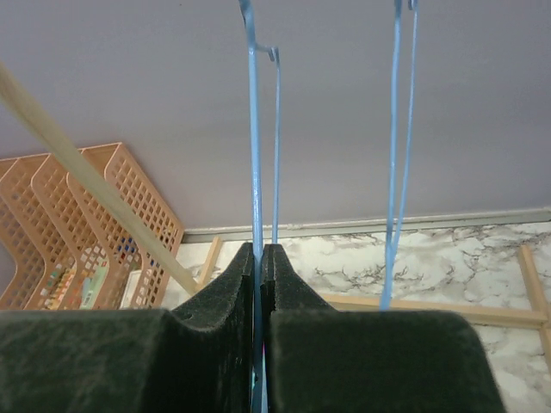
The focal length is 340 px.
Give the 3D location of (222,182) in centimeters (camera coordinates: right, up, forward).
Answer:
(-11.1, 5.1, 69.2)

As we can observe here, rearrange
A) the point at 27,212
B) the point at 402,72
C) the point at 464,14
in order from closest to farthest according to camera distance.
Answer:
the point at 464,14 → the point at 402,72 → the point at 27,212

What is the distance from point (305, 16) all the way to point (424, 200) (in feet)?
1.36

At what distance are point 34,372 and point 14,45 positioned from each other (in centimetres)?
66.3

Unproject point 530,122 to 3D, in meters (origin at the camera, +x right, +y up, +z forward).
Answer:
(0.393, 0.132, 0.518)

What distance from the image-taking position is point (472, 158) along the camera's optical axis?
22.93 inches

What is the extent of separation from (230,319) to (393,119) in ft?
1.73

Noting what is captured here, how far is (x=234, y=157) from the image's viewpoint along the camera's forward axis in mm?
637

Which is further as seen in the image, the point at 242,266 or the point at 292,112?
the point at 292,112

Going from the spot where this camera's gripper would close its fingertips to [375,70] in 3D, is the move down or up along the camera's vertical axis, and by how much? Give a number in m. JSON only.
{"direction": "up", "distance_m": 0.215}

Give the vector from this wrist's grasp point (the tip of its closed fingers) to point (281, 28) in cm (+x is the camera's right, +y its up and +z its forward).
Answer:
(1.2, 25.8, 30.2)

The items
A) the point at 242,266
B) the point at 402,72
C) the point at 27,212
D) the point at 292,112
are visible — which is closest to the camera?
the point at 242,266

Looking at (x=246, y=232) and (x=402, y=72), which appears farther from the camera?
(x=246, y=232)

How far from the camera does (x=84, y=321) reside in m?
0.03

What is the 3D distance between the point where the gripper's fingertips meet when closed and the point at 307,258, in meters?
0.56

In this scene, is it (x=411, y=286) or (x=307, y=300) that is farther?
(x=411, y=286)

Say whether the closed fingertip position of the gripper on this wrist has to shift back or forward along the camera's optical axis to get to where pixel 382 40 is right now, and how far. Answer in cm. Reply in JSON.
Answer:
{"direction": "forward", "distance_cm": 29.9}

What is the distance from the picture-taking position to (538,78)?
1.531 ft

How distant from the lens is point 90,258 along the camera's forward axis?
73.9 cm

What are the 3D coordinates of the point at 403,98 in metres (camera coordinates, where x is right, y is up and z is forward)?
(0.191, 0.166, 0.510)

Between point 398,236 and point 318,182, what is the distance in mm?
188

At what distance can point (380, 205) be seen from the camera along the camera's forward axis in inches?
27.41

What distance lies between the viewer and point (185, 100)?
551 mm

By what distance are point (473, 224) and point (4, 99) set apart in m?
0.74

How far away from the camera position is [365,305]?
581mm

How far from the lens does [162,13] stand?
1.482ft

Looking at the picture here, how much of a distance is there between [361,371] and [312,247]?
2.256 ft
